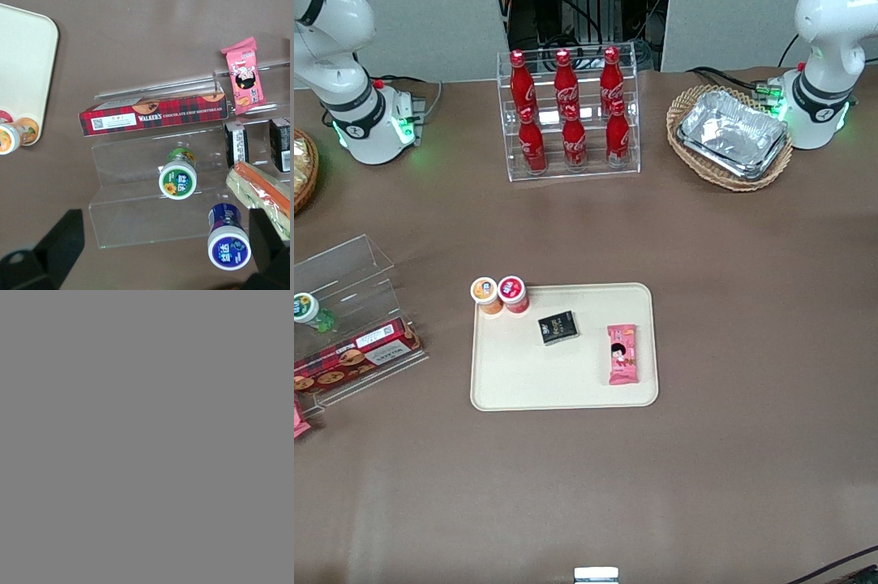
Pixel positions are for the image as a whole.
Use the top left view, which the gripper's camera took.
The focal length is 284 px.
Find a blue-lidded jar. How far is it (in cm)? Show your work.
Location: (227, 246)
Edges: (220, 203), (232, 270)
Size in pixels = sqrt((232 - 220)**2 + (270 - 203)**2) = 68 px
Actual size ~ 9.3 cm
Depth = focal length * actual size / size in pixels = 284 * 9.3 / 68 = 38.8 cm
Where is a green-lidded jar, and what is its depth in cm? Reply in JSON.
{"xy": [178, 178], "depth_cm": 40.7}
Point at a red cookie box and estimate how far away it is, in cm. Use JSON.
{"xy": [154, 118], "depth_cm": 45.3}
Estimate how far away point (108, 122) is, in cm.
45.8
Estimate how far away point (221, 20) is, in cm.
52.7
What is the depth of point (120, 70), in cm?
55.3
